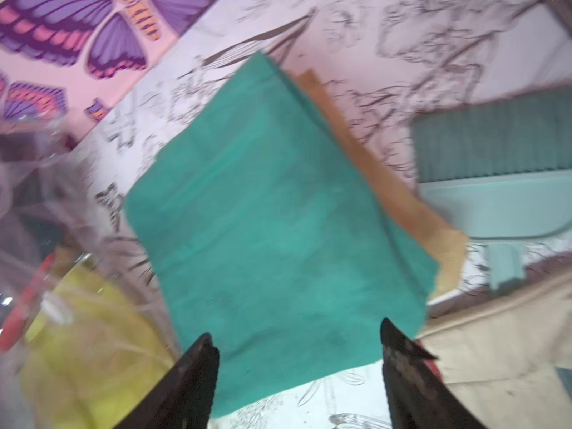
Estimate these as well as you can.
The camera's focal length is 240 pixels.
Query: How far does the arm still need to advance before the fingertips are even with the teal brush? Round it.
Result: The approach-axis offset between the TCP and the teal brush is 13 cm.
Query: L/R offset to the teal brush from the tips? Round it.
Result: The side offset from the fingertips to the teal brush works out to 17 cm right.
Query: need the TCP aimed at the teal brush, camera frame up or down?
Result: In this camera frame, the fingers aim at the teal brush once they move up.
